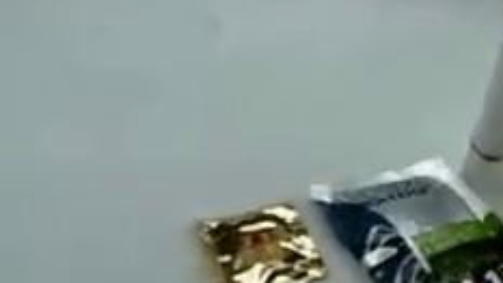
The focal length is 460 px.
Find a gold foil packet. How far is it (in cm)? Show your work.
Location: (264, 249)
Edge pixels: (217, 263), (311, 238)
Size in the image = sqrt((311 - 217)^2 + (263 - 238)^2) = 97 px
True size ≈ 5.8 cm
Distance from the camera = focal length * true size / size in the image = 460 * 5.8 / 97 = 27.5 cm
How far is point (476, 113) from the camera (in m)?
0.423
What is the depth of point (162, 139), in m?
0.334
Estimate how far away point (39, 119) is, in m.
0.336
